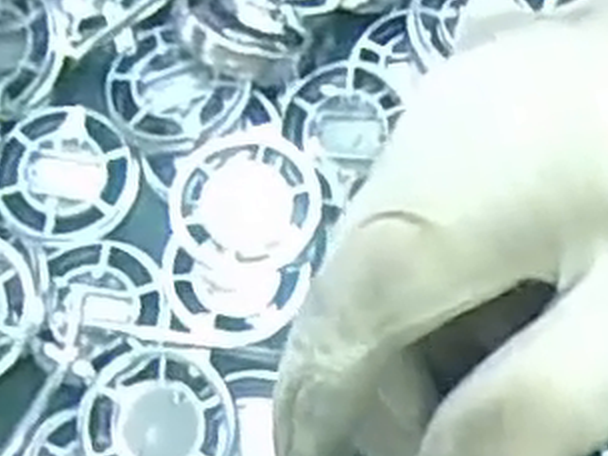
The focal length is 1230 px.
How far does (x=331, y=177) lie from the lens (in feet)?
1.085

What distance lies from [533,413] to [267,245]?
0.394ft

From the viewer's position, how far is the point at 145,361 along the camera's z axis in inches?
11.95

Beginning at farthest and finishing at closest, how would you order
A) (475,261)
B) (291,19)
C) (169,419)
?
(291,19)
(169,419)
(475,261)

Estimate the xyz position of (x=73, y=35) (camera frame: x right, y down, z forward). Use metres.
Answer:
(-0.064, -0.054, 0.351)

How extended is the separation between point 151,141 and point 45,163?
0.032 m

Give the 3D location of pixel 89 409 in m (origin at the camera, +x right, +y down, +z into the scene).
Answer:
(-0.053, 0.045, 0.305)

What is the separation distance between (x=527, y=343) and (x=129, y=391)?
0.119 meters

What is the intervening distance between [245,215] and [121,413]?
0.061 m

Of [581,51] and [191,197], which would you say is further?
[191,197]

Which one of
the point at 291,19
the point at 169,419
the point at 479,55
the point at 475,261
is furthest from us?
the point at 291,19

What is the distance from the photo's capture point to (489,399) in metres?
0.220

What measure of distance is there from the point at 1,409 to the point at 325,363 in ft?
0.422

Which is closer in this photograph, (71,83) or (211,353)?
(211,353)

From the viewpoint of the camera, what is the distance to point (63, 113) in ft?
1.132

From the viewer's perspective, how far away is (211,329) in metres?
0.320

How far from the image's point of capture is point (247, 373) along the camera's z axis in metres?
0.318

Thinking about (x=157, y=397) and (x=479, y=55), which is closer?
(x=479, y=55)

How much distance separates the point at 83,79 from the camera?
0.351 metres

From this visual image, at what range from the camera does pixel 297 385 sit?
22.4cm

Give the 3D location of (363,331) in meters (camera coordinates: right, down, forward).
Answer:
(0.011, 0.018, 0.220)

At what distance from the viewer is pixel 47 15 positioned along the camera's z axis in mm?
347

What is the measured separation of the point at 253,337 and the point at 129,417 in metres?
0.038
